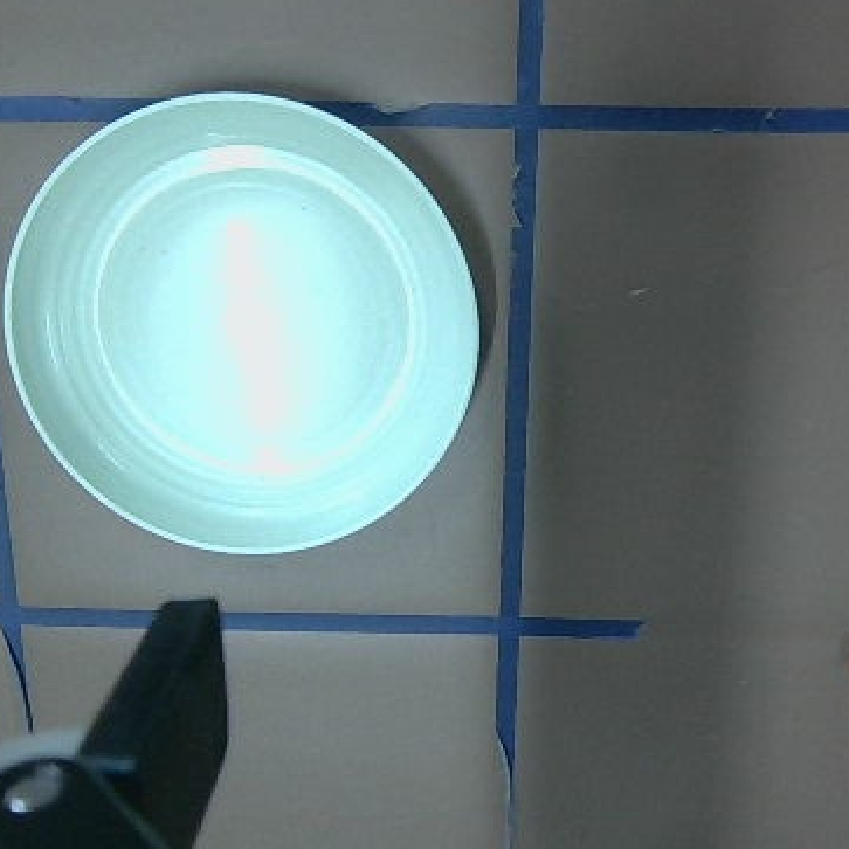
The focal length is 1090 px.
How wide should I open the fingers to get around the plate at (242, 321)?
Answer:
Edge to edge, the plate at (242, 321) spans 19.8 cm.
What distance separates the plate at (242, 321) from the camera?
Answer:
The plate at (242, 321) has a depth from the camera of 47.2 cm.
